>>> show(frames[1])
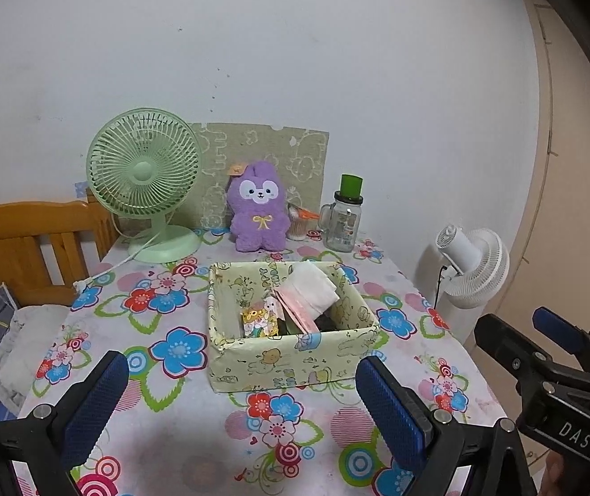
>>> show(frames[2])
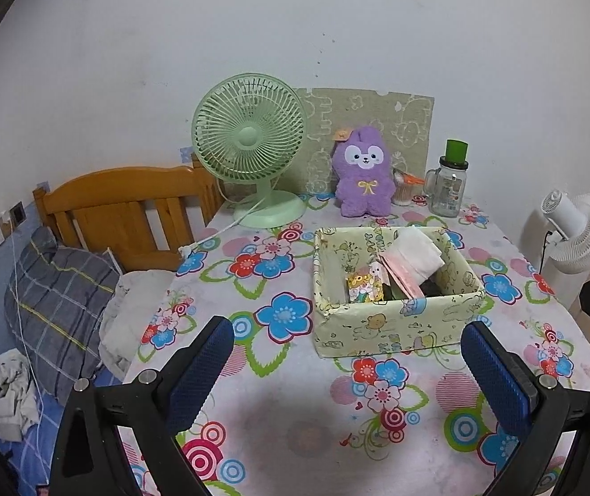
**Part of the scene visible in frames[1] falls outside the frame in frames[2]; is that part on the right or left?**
right

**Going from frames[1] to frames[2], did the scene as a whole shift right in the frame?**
yes

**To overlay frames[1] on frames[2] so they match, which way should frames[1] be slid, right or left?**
right

